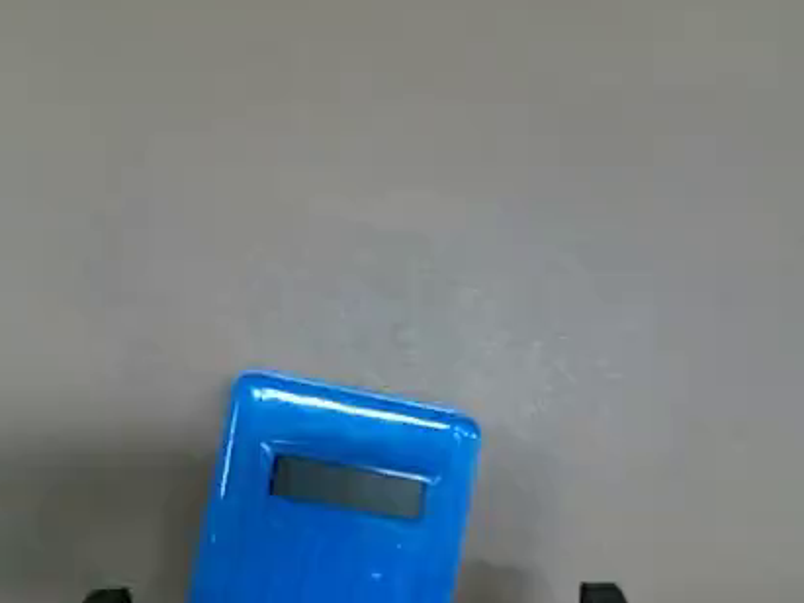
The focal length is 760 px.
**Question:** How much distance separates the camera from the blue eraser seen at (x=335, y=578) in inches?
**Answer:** around 5.8 inches

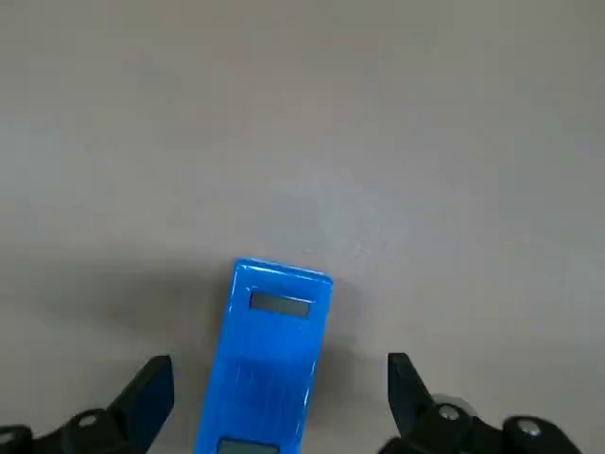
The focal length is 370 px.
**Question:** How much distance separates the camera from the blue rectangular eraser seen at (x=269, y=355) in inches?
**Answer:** around 7.2 inches

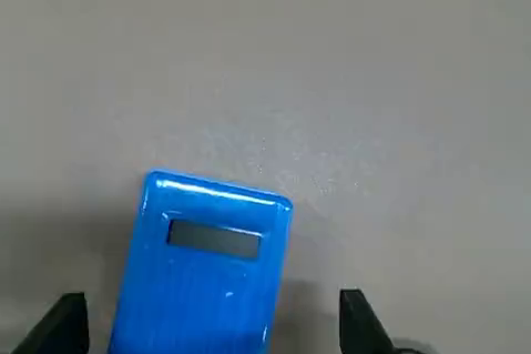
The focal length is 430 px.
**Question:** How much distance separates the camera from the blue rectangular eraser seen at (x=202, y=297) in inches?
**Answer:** around 5.5 inches

